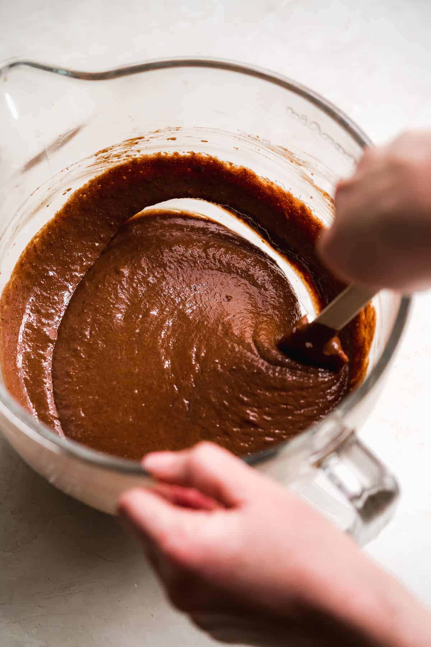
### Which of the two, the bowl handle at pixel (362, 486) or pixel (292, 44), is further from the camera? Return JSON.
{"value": "pixel (292, 44)"}

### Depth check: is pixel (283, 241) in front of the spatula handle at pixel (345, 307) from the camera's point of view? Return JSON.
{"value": false}

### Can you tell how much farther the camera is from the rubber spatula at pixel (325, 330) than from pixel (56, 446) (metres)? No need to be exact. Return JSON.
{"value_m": 0.08}

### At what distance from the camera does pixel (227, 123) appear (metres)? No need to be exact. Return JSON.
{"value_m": 0.58}

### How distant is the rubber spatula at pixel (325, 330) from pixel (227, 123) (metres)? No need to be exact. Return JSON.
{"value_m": 0.17}

